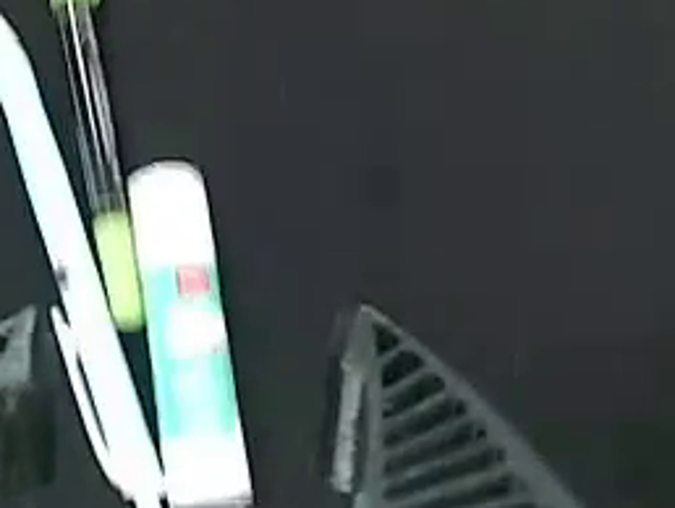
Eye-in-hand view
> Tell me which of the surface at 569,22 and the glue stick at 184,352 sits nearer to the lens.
glue stick at 184,352
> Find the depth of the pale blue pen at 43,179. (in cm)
29.3
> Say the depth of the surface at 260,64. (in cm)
31.7
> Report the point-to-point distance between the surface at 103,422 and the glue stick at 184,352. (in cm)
2.6
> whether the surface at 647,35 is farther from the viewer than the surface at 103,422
yep
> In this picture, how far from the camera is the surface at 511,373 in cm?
30.8
